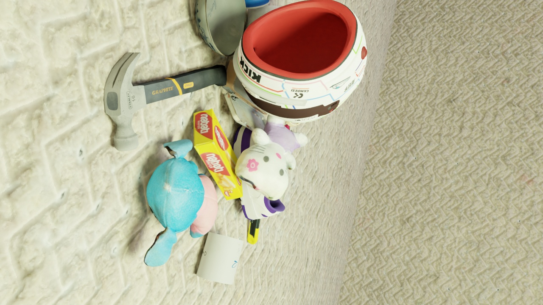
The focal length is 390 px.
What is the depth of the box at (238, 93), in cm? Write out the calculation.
Opposite edges: (226, 67), (264, 127)
Real size ~ 16.9 cm
Size in the image = sqrt((264 - 226)**2 + (127 - 67)**2) = 71 px
Distance = focal length * real size / size in the image = 390 * 16.9 / 71 = 92.8 cm
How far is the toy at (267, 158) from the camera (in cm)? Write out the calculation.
Opposite edges: (283, 120), (250, 186)
Real size ~ 16.7 cm
Size in the image = sqrt((283 - 250)**2 + (186 - 120)**2) = 74 px
Distance = focal length * real size / size in the image = 390 * 16.7 / 74 = 88.0 cm
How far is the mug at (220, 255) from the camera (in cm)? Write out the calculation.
Opposite edges: (226, 235), (214, 281)
Real size ~ 10.9 cm
Size in the image = sqrt((226 - 214)**2 + (281 - 235)**2) = 48 px
Distance = focal length * real size / size in the image = 390 * 10.9 / 48 = 88.6 cm
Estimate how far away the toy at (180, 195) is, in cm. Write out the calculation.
Opposite edges: (165, 142), (161, 265)
Real size ~ 22.1 cm
Size in the image = sqrt((165 - 161)**2 + (265 - 142)**2) = 123 px
Distance = focal length * real size / size in the image = 390 * 22.1 / 123 = 70.1 cm
